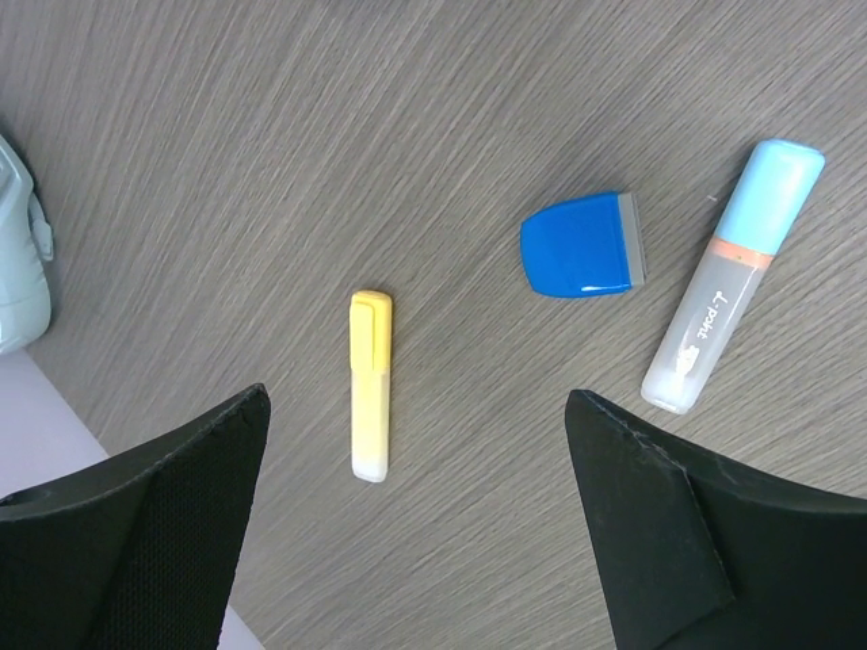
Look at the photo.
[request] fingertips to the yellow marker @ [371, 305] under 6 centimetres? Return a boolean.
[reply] false
